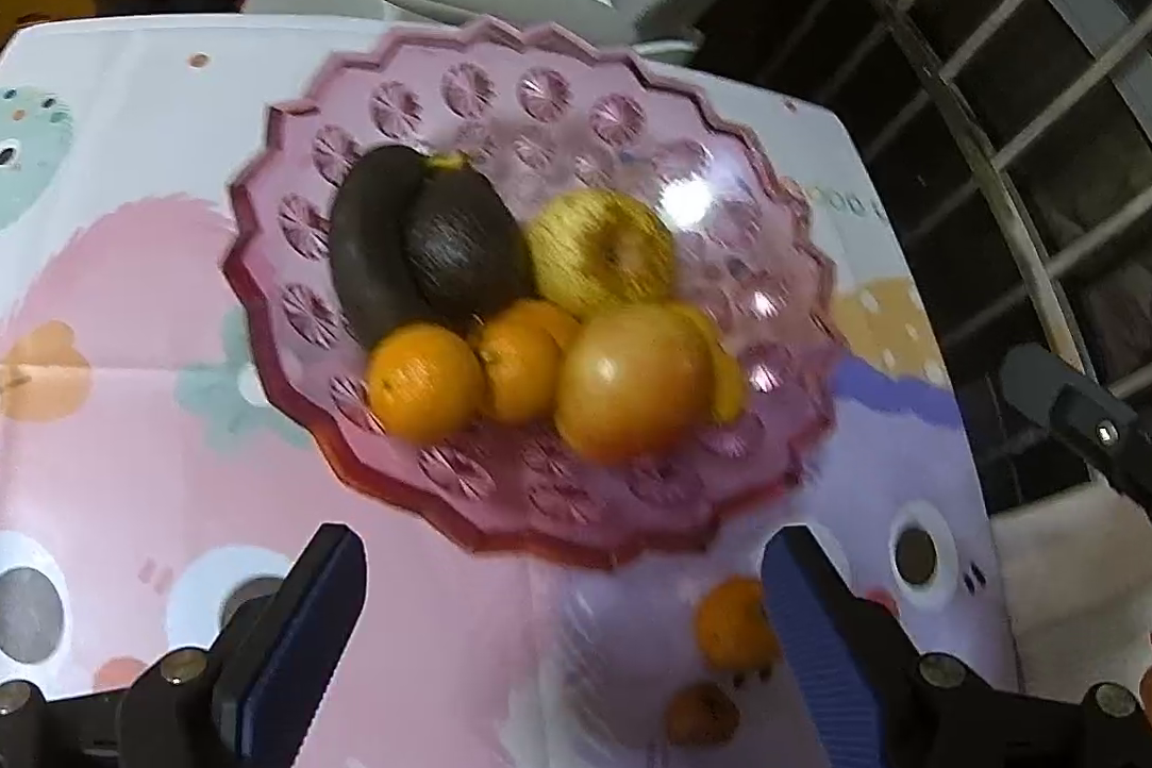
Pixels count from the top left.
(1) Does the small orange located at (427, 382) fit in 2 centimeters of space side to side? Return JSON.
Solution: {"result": false}
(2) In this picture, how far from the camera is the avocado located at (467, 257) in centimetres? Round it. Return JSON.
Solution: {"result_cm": 27}
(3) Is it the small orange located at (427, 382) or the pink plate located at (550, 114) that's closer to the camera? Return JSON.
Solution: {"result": "small orange"}
